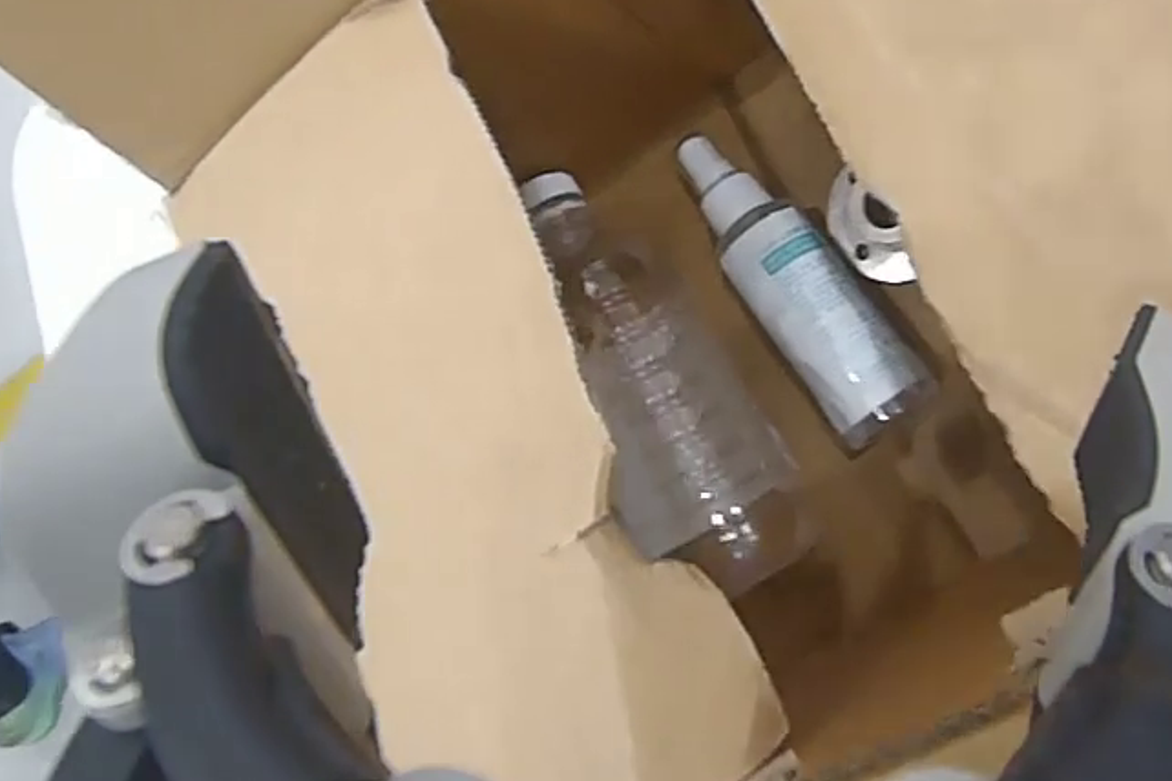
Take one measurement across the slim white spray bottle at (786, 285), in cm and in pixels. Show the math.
True span ≈ 3.7 cm
Opposite edges: (750, 311), (837, 250)
Span in the image = √((837 − 750)² + (311 − 250)²) = 106 px
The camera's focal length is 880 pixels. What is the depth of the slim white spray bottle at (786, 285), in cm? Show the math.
Depth = focal length × true span ÷ span in the image = 880 × 3.7 ÷ 106 = 30.7 cm
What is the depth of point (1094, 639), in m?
0.080
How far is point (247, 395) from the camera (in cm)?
9.5
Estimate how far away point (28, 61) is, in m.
0.247
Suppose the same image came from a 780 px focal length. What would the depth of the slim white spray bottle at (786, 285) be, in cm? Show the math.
Depth = focal length × true span ÷ span in the image = 780 × 3.7 ÷ 106 = 27.2 cm
